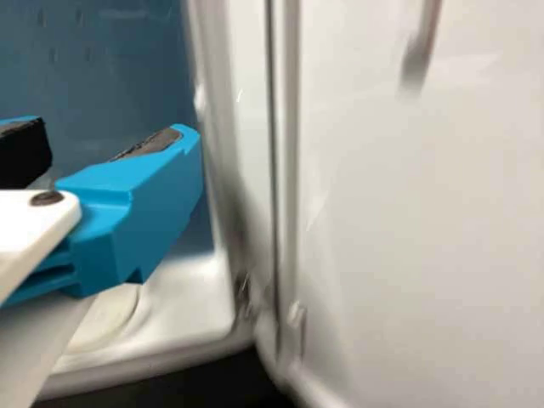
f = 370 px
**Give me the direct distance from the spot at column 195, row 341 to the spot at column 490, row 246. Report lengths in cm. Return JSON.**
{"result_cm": 21.5}

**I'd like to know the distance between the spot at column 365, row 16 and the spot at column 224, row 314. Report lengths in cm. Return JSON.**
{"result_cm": 22.3}

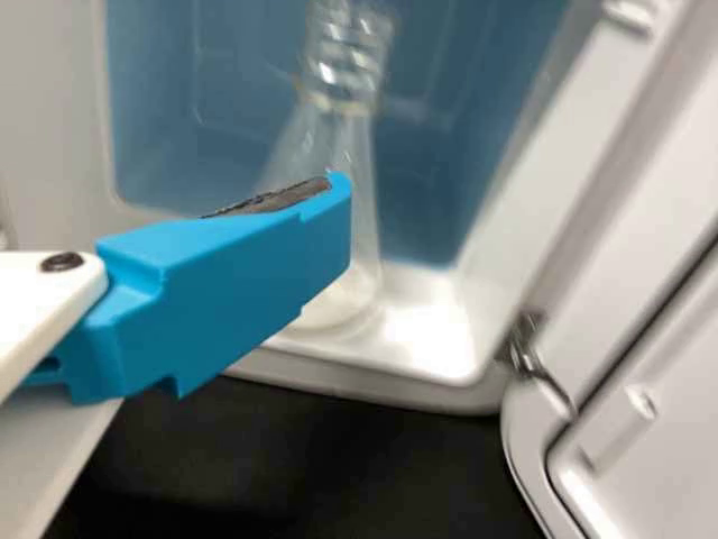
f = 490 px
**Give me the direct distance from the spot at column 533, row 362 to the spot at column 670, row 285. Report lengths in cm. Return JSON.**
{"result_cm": 6.6}

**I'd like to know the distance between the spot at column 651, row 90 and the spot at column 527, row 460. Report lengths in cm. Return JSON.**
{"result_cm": 15.4}

